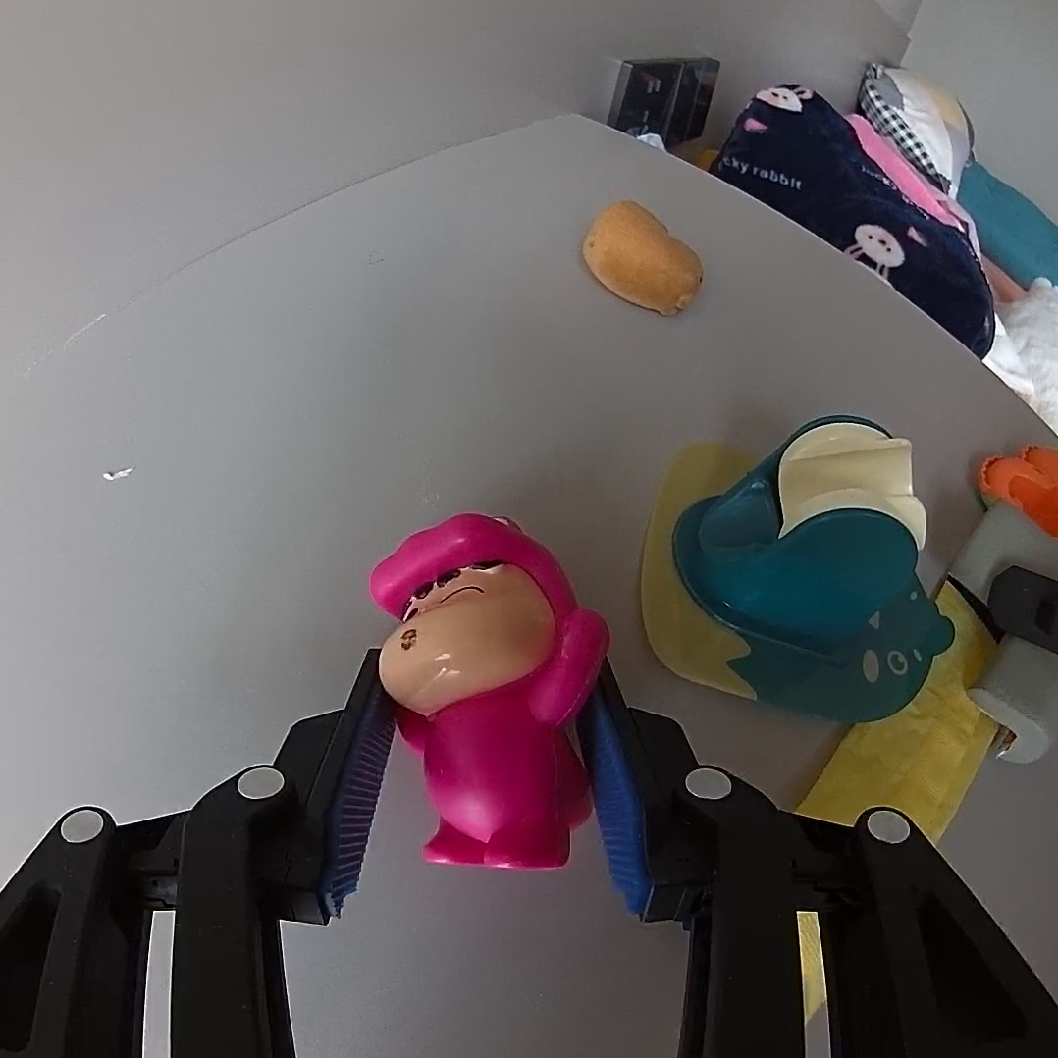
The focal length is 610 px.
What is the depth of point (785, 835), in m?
0.063
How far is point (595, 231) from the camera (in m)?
0.194
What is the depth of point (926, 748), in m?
0.120
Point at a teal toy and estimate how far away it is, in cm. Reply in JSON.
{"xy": [799, 557], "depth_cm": 12.3}
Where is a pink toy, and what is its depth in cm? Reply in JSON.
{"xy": [494, 655], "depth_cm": 9.5}
